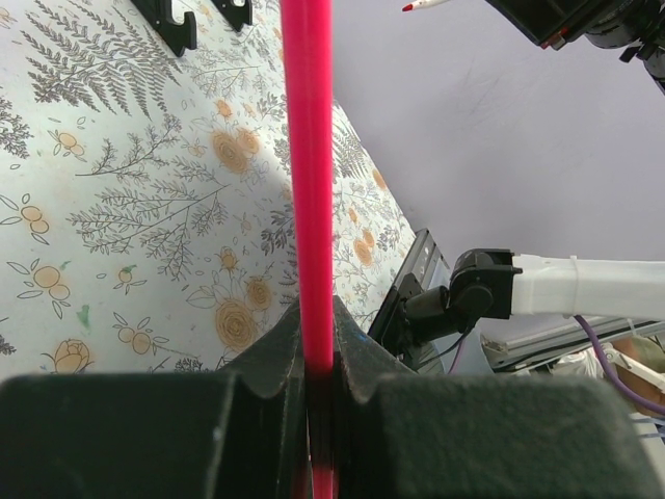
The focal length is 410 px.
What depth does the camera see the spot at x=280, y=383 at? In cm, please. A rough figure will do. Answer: 7cm
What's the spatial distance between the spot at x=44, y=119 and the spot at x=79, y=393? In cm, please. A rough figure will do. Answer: 28cm
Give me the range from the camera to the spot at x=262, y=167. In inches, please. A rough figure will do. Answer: 17in
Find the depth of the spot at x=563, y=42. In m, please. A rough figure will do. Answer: 0.31m
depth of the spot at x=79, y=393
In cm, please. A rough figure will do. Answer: 3cm
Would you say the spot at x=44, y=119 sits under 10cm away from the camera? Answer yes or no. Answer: No
